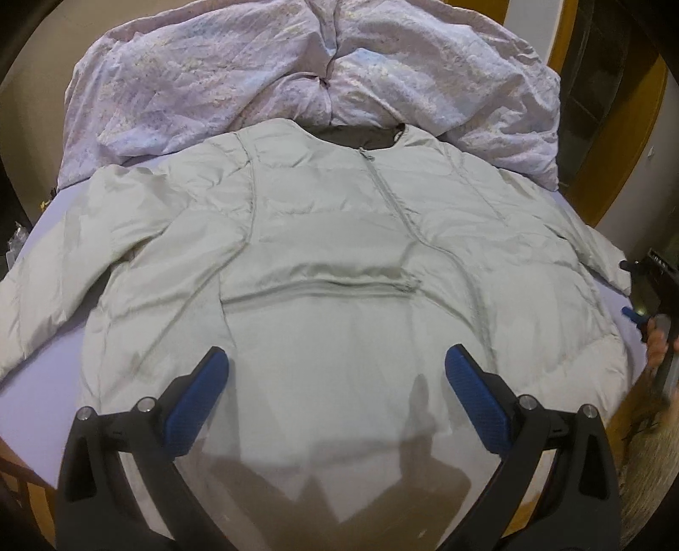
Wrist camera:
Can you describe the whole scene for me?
A light-coloured padded jacket is laid out with its sleeves spread on a lavender surface, and a crumpled floral cover is heaped behind it. Two dark gripper jaws with blue pads reach in from the bottom, casting shadows on the fabric. At the right edge, a hand is holding another dark device, with brown wooden trim behind it.
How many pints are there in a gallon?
There are 8 pints in a gallon.
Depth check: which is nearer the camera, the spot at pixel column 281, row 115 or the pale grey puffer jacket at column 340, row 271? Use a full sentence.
Comparing the spot at pixel column 281, row 115 and the pale grey puffer jacket at column 340, row 271, the smaller distance from the camera belongs to the pale grey puffer jacket at column 340, row 271.
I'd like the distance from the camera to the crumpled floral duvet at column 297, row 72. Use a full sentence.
In camera coordinates, the crumpled floral duvet at column 297, row 72 has a depth of 13.4 inches.
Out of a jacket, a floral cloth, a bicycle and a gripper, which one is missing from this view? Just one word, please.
Bicycle
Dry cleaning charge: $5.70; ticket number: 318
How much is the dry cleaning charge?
The dry cleaning charge is $5.70.
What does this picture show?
It shows a pale puffer jacket spread out flat in front of a bunched-up floral cloth, with a gripper's two jaws in the foreground.
